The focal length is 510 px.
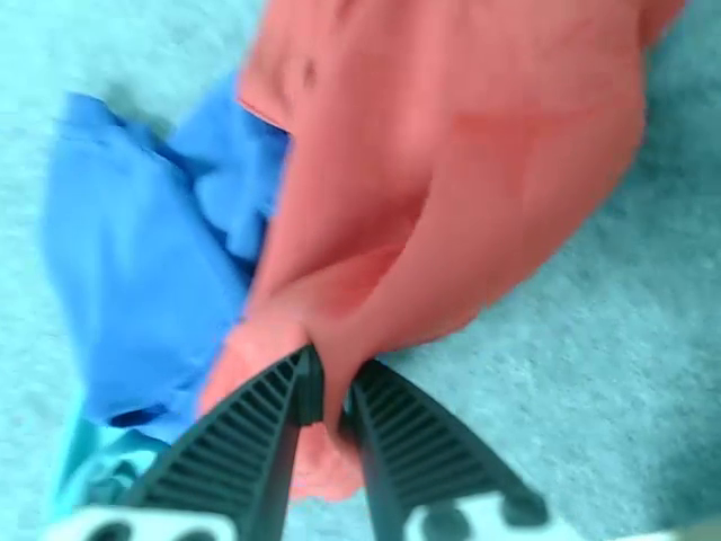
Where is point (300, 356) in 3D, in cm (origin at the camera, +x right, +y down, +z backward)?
(-1.2, 2.2, -12.3)

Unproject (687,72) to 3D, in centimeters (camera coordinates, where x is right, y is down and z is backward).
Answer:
(12.6, -7.2, -19.1)

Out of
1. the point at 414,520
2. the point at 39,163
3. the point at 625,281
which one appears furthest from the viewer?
the point at 39,163

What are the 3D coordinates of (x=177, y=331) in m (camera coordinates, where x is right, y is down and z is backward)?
(-0.076, 0.029, -0.225)

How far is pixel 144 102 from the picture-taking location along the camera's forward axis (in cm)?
26.2

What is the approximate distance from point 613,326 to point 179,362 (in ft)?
0.589

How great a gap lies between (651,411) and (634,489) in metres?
0.034

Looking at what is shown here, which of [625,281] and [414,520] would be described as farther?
[625,281]

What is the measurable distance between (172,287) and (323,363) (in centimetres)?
12.8

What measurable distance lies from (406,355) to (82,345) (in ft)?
0.503

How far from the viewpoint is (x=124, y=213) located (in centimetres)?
23.8

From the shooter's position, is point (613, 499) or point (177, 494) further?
point (613, 499)

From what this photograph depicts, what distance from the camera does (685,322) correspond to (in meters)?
0.197

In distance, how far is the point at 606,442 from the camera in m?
0.210

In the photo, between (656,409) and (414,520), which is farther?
(656,409)

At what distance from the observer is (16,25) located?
0.939ft

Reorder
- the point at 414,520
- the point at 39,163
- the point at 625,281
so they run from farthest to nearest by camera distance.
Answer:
the point at 39,163 > the point at 625,281 > the point at 414,520

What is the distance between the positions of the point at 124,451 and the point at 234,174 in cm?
12.6

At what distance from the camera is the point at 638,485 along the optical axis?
0.210m

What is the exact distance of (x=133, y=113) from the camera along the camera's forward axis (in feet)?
0.868

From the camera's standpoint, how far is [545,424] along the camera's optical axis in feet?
0.708

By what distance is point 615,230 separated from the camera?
20.2cm

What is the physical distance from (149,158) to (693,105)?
0.732ft
